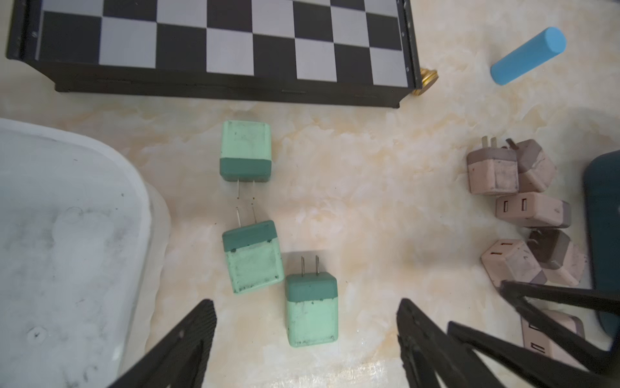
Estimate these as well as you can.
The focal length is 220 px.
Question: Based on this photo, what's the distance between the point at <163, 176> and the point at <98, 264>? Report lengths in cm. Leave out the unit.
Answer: 7.5

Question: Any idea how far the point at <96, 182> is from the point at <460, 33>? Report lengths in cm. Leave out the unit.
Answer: 42.0

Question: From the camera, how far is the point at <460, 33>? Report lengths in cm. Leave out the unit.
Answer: 27.9

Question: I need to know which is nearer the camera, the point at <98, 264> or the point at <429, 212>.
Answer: point at <98, 264>

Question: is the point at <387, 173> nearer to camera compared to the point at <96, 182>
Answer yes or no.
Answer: no

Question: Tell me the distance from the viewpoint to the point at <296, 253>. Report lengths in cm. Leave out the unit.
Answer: 19.8

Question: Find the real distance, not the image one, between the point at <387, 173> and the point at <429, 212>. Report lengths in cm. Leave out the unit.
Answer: 6.0

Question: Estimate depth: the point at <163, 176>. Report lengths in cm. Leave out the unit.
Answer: 18.3

